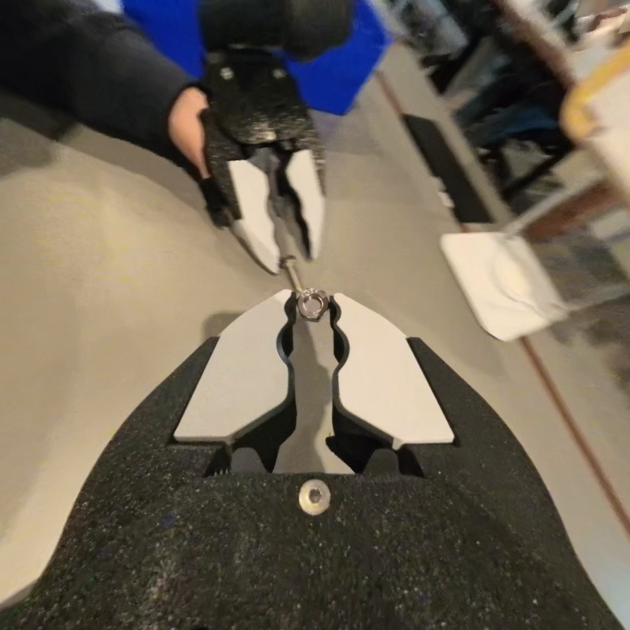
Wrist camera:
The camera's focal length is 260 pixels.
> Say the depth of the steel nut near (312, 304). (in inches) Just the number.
6
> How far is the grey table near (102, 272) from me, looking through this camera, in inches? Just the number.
8
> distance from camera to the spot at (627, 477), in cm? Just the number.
35
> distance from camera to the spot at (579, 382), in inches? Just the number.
15
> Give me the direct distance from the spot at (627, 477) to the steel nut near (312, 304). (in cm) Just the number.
51
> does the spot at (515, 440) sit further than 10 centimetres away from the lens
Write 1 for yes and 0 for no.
0
